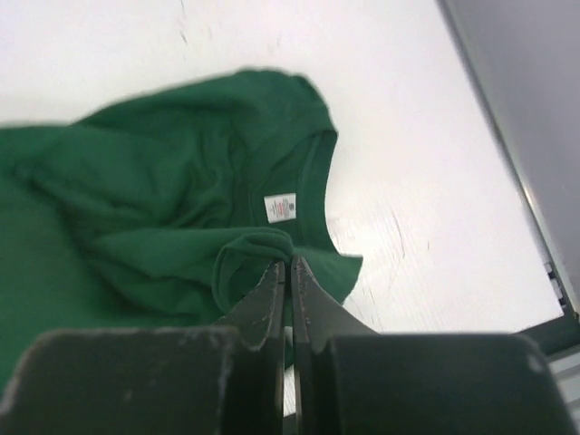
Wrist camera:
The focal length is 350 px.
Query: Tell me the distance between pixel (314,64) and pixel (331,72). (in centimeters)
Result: 2.0cm
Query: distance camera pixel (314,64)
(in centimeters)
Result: 40.0cm
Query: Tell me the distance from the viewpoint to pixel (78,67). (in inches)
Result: 15.5in
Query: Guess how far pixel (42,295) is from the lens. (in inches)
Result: 10.4in
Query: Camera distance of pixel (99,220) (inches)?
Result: 11.7in
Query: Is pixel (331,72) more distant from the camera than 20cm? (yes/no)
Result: yes
